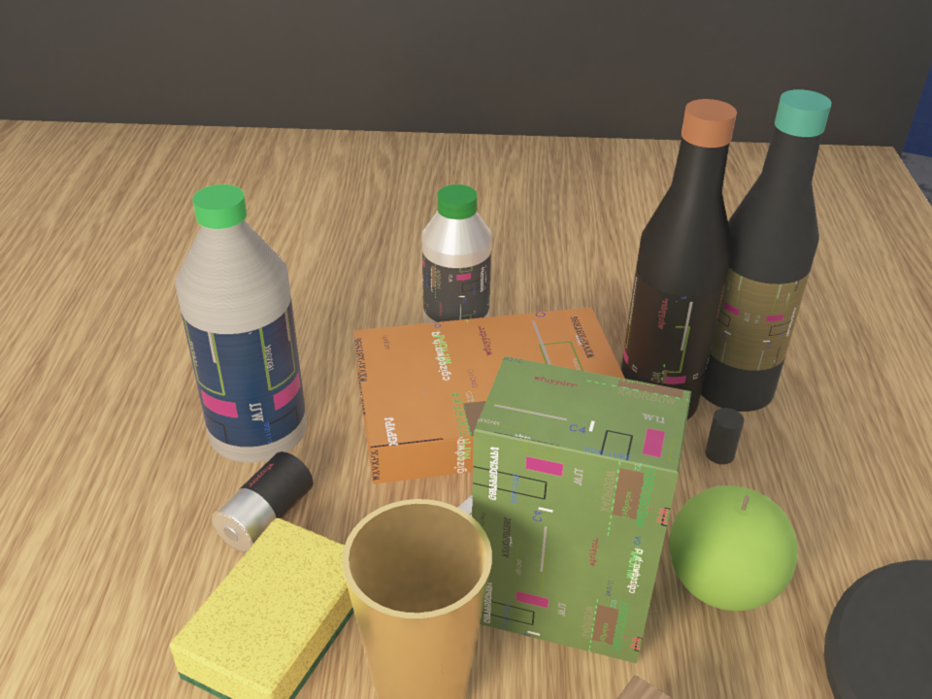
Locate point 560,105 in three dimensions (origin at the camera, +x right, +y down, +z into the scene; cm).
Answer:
(10.1, -26.0, 102.6)

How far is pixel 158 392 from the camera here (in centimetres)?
71.8

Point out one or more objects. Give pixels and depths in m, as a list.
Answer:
- battery [262,500]: 0.597 m

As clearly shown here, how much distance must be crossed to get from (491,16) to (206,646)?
0.691m

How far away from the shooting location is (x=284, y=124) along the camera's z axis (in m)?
1.053

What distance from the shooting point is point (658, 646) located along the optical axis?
1.820 feet

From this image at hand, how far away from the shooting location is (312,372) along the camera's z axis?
73.8 centimetres

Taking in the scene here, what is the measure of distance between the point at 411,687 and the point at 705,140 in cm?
35.0

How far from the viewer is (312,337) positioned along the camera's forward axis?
0.772 metres

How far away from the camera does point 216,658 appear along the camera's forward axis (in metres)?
0.508

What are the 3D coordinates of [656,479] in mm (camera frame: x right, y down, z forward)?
(90, 61, 453)

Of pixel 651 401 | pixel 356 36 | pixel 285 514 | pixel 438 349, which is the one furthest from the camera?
pixel 356 36

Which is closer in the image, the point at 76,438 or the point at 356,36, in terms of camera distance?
the point at 76,438

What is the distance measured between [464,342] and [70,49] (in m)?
0.593

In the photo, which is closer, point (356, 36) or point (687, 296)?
point (687, 296)

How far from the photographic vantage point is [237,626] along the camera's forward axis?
0.524 m

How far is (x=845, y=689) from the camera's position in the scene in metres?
0.517

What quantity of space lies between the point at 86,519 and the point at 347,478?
169 mm
